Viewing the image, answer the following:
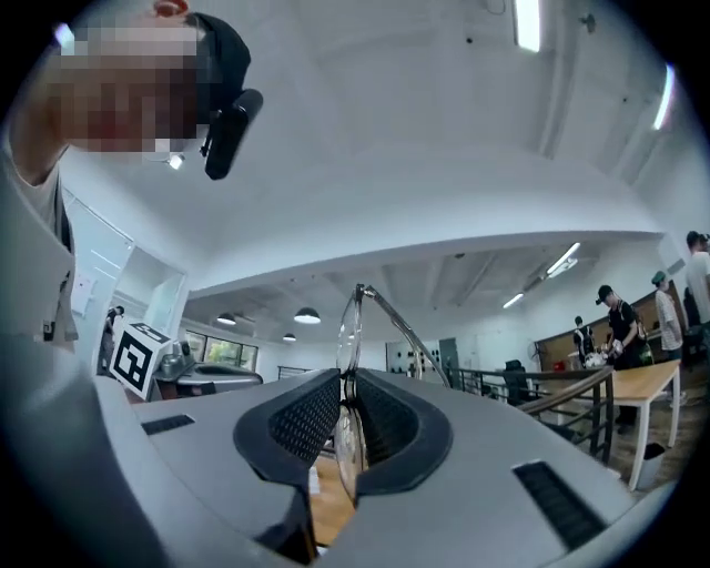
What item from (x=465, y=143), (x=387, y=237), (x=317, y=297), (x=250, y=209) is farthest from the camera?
(x=317, y=297)

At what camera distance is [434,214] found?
1277 mm

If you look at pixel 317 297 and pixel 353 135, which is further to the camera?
pixel 317 297

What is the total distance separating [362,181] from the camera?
1729mm

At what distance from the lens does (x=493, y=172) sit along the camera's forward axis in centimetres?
129.5

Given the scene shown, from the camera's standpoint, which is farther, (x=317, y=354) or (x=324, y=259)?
(x=317, y=354)

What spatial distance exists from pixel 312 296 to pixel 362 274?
1.94 meters

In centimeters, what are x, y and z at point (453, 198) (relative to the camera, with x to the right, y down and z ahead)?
(90.5, -79.0, 129.9)

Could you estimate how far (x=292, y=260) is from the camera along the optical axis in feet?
5.03

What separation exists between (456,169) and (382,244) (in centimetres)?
130.3

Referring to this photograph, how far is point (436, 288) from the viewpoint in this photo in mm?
5017

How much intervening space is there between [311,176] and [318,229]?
3.583ft

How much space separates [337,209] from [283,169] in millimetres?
1222

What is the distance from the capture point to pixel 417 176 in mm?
1532

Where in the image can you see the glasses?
(352, 323)

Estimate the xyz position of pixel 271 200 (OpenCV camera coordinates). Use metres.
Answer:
(-1.224, -1.252, 2.188)

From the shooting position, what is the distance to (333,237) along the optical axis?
1489mm

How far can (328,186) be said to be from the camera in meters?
1.87
